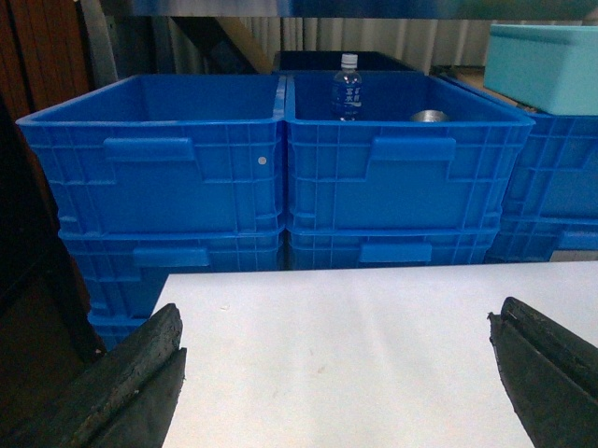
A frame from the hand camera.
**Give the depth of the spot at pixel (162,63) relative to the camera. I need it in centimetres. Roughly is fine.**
I'd say 103 centimetres.

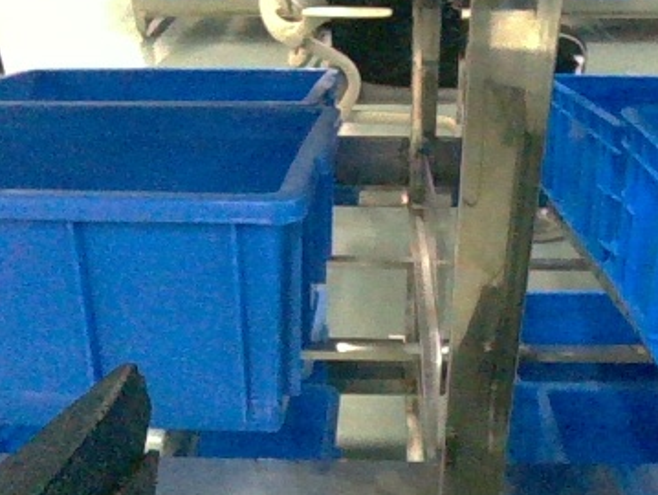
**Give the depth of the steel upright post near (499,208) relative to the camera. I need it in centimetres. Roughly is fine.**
I'd say 35 centimetres.

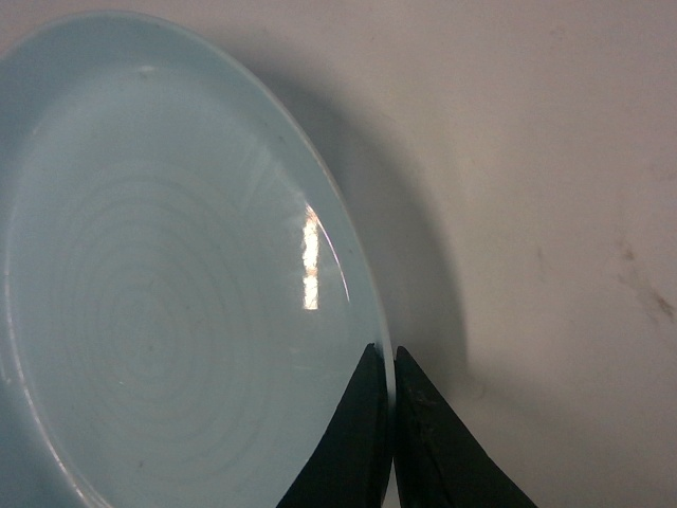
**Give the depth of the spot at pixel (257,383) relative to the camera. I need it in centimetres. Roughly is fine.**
I'd say 12 centimetres.

